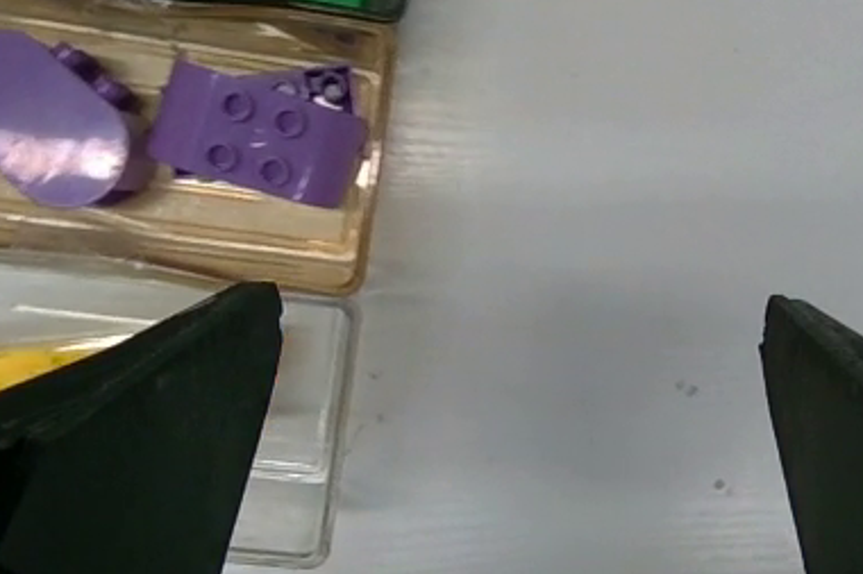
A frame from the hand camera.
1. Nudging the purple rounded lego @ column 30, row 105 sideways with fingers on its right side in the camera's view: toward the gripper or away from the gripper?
Away from the gripper
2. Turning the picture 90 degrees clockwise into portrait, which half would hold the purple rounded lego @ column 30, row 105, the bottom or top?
Top
